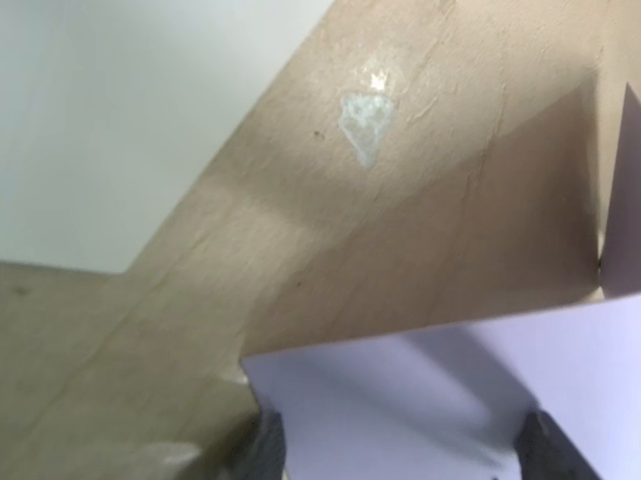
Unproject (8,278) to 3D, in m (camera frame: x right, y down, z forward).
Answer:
(-0.044, 0.005, 0.073)

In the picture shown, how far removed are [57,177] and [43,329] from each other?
0.075 ft

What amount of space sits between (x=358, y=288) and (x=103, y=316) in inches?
2.12

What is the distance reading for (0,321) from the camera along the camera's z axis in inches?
2.92

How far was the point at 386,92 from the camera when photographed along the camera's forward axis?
0.331 ft

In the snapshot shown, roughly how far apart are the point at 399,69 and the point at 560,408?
85 millimetres

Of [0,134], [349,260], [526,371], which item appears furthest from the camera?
[349,260]

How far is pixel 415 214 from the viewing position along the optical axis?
0.116 meters

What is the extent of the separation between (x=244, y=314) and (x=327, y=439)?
0.103 ft

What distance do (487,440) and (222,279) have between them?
0.214 feet

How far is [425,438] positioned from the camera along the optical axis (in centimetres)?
9.3

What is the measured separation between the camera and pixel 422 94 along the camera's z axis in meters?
0.107

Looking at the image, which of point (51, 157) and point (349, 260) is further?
point (349, 260)

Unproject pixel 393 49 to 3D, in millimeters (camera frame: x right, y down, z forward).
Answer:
(18, -44, 99)

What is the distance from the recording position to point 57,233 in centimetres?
7.3

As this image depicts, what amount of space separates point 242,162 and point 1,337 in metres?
0.043

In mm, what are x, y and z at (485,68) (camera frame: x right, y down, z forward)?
(50, -49, 118)

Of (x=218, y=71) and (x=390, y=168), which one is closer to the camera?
(x=218, y=71)

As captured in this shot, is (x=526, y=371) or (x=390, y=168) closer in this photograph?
(x=526, y=371)

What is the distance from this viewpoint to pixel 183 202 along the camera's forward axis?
83 millimetres

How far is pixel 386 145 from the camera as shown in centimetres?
10.5

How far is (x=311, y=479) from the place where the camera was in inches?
3.98

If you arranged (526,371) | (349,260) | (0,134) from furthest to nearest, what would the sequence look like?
(349,260), (526,371), (0,134)
